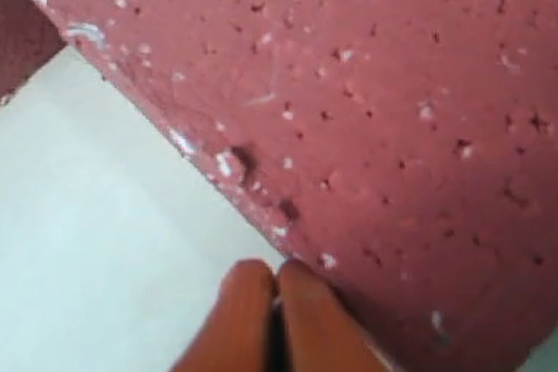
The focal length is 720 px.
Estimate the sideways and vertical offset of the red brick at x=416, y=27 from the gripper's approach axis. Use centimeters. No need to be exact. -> Right: 2 cm / up: 5 cm.
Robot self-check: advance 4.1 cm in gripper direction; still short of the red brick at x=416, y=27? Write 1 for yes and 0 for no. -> 0
